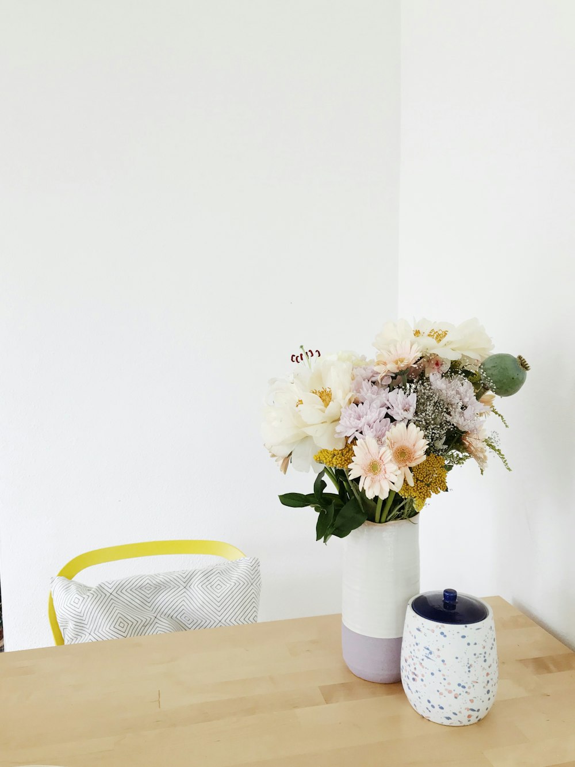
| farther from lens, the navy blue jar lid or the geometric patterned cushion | geometric patterned cushion |
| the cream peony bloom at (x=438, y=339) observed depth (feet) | 4 |
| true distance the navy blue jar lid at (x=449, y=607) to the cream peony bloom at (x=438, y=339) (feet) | 1 |
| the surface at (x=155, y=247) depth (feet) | 6 |
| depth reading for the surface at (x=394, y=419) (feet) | 4 |
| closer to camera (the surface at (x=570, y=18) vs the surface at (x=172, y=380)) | surface at (x=570, y=18) |
